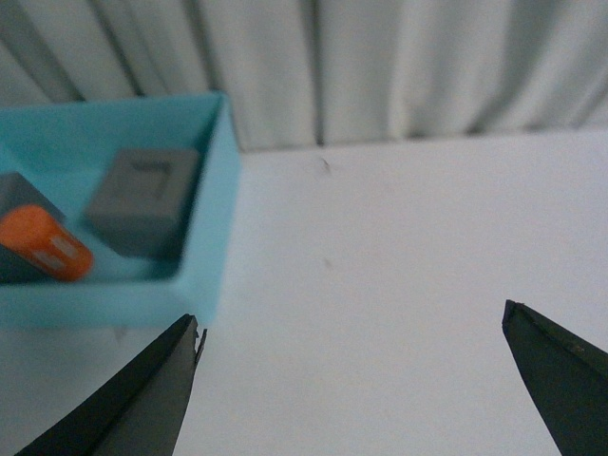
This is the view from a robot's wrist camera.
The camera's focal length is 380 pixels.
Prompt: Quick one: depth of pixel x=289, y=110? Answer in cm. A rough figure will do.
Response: 45 centimetres

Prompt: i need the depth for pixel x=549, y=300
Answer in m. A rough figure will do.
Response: 0.36 metres

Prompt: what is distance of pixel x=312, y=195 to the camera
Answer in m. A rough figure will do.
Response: 0.45 metres

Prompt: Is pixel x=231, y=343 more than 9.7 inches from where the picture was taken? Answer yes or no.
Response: yes

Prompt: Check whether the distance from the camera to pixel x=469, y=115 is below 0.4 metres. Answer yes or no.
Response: no

